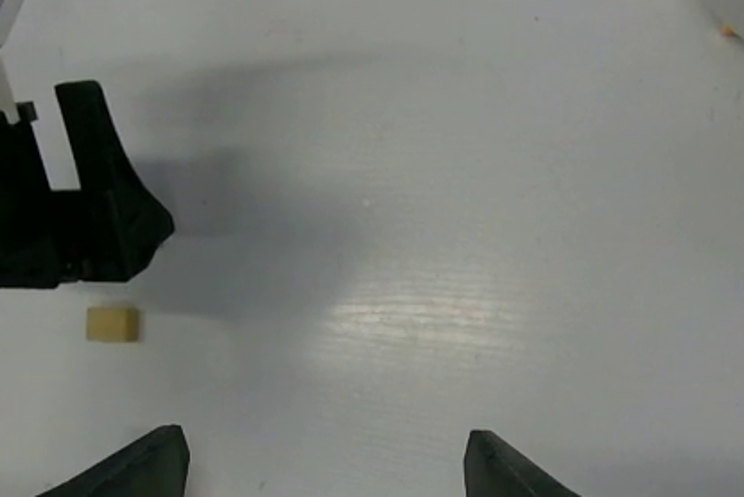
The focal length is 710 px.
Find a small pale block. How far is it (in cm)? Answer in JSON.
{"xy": [108, 323], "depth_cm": 45.4}
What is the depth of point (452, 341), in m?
0.38
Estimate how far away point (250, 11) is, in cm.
43.4
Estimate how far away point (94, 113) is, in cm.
33.4
